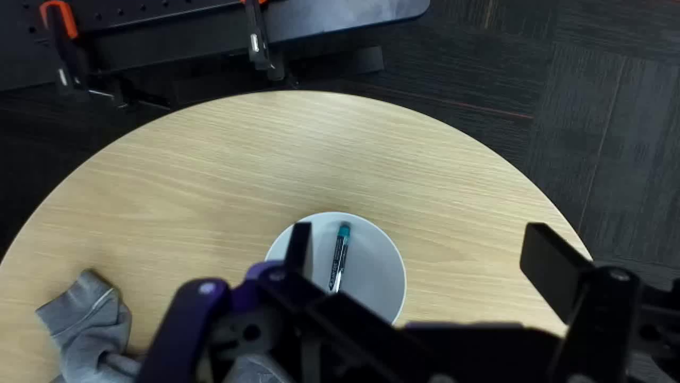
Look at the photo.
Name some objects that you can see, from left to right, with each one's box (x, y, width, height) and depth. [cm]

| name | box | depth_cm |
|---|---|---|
| gray sock | [36, 270, 104, 113] | 49.0 |
| orange black clamp | [241, 0, 32, 71] | 42.2 |
| white bowl | [265, 212, 141, 111] | 51.1 |
| teal marker | [329, 223, 22, 70] | 50.4 |

